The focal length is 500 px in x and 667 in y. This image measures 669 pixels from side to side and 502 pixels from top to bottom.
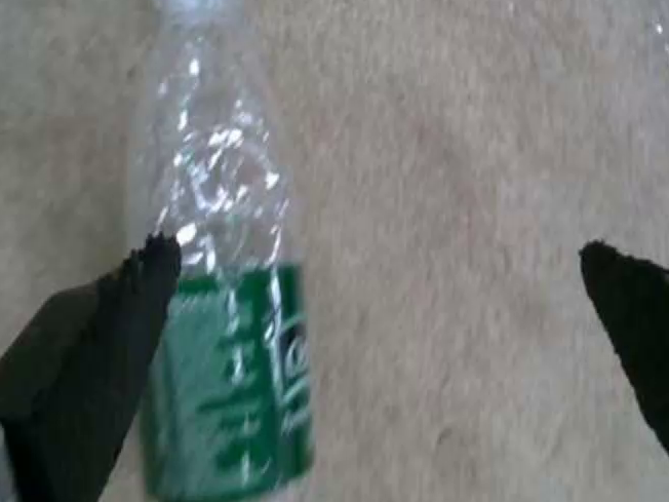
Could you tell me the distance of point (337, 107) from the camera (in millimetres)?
251

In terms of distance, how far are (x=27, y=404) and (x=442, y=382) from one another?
230 millimetres

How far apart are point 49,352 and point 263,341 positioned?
0.10 m

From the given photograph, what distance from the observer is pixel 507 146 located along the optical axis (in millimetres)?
292

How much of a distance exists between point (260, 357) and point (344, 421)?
0.09 m

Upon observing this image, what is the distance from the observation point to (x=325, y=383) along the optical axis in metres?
0.25

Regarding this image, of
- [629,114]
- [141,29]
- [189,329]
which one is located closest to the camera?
[189,329]

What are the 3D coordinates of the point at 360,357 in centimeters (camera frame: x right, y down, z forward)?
(1.3, 4.1, 25.5)

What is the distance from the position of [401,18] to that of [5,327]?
213mm

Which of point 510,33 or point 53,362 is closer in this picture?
point 53,362

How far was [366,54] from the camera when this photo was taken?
0.846ft

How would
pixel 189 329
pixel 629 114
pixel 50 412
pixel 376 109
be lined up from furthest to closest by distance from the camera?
pixel 629 114, pixel 376 109, pixel 189 329, pixel 50 412

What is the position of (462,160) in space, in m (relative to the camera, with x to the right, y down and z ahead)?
(0.072, -0.038, 0.280)

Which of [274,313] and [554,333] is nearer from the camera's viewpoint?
[274,313]

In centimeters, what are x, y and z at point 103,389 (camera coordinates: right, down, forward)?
(-4.1, 1.9, 9.0)

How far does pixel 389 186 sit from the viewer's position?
0.26 m

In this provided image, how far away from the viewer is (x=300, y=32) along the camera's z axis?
9.62 inches

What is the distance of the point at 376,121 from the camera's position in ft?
0.85

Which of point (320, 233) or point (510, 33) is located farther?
point (510, 33)

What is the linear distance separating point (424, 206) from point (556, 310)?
10.6cm

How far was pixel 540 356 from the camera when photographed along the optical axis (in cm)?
30.0

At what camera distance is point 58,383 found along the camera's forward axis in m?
0.08

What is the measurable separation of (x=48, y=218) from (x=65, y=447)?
5.88 inches
